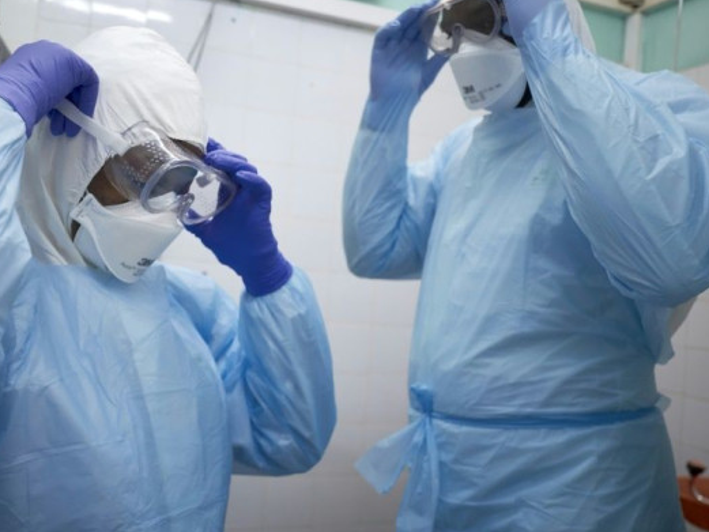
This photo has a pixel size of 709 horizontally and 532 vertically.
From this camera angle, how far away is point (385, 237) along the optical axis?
148cm

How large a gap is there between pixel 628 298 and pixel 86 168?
912mm

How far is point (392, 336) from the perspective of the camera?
2.23 m

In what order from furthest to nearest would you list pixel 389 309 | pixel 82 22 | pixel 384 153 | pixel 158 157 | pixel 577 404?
pixel 389 309
pixel 82 22
pixel 384 153
pixel 577 404
pixel 158 157

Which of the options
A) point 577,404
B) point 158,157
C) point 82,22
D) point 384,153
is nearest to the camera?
point 158,157

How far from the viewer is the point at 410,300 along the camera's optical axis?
2263mm

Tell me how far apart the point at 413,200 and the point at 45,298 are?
922mm

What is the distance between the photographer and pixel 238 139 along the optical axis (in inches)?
78.7

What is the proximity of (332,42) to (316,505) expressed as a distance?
1.53 meters

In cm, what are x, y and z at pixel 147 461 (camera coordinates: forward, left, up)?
(82, 27, -25)

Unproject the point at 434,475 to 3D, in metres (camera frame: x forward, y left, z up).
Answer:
(1.14, -0.14, -0.36)

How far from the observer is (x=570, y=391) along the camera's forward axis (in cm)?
110

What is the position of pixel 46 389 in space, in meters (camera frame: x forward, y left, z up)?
(0.77, 0.38, -0.15)

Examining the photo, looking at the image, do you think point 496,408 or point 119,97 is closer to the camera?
point 119,97

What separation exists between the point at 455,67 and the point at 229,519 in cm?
150

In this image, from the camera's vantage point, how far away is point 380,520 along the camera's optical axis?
219 centimetres

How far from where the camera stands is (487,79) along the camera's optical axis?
1201 mm

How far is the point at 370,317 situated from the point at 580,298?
1129 mm

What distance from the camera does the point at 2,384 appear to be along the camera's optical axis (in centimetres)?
75

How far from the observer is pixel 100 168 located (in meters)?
0.85

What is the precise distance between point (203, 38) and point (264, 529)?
1.55 m

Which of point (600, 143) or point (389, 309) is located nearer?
point (600, 143)

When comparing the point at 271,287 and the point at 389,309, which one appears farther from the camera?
the point at 389,309
